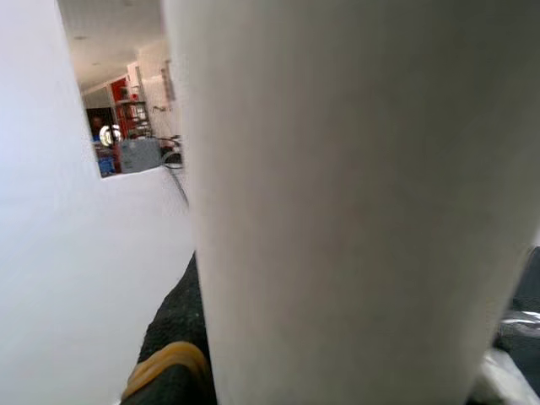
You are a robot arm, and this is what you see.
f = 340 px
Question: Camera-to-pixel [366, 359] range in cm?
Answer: 5.5

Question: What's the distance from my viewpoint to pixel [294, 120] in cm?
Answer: 4.7

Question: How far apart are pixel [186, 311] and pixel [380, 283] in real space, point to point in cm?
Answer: 3.6

